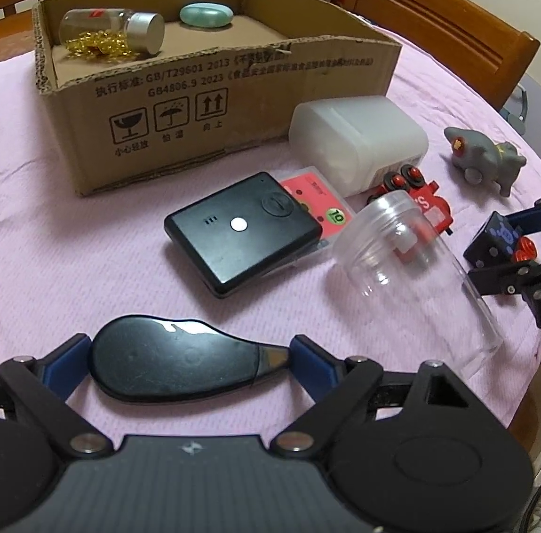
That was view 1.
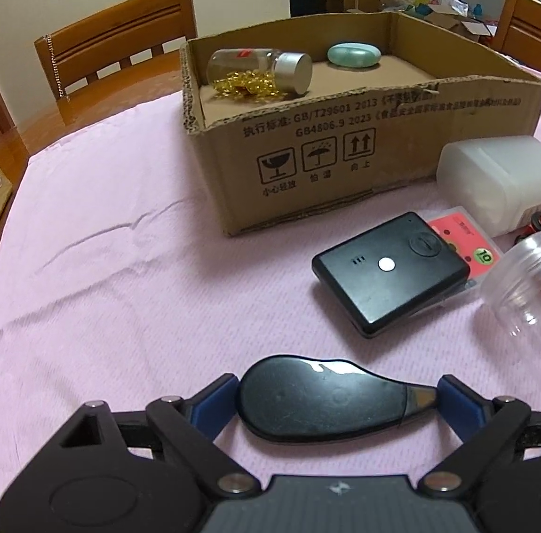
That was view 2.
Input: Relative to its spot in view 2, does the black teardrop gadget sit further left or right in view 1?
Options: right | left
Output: left
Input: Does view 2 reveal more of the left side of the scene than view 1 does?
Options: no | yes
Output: yes
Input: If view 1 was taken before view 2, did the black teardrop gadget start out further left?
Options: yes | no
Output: yes
